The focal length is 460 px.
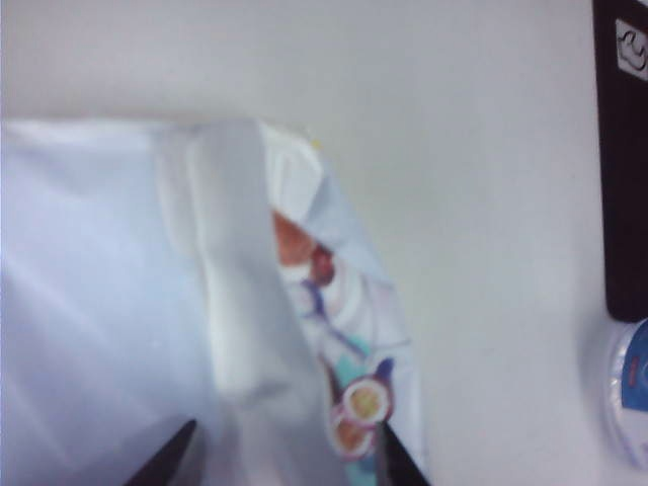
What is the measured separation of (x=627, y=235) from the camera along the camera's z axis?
26.8 cm

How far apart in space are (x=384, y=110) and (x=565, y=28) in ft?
0.48

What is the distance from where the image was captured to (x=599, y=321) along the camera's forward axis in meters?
0.25

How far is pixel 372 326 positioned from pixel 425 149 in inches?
4.43

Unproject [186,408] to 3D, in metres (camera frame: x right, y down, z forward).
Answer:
(-0.040, 0.045, 0.128)

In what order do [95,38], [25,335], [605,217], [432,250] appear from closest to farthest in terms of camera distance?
[25,335], [95,38], [432,250], [605,217]

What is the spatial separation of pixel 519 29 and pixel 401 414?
0.22 meters

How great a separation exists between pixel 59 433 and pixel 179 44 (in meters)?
0.12

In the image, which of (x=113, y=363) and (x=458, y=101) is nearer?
(x=113, y=363)

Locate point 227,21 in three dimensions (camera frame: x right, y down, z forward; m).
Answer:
(-0.038, -0.080, 0.166)

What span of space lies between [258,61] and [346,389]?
4.80 inches

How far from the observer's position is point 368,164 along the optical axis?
18.9 centimetres

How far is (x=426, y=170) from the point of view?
204 mm

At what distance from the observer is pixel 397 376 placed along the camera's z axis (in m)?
0.12

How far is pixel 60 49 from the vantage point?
14.0 centimetres

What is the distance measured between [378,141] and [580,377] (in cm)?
16.1

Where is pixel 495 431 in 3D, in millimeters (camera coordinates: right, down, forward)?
(73, 84, 206)

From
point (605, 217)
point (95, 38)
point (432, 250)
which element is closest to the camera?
point (95, 38)

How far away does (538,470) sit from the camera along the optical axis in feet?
0.71

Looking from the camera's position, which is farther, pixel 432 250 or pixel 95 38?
pixel 432 250

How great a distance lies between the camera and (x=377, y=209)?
189 millimetres

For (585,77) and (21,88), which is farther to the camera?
(585,77)

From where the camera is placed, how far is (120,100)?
0.481 feet
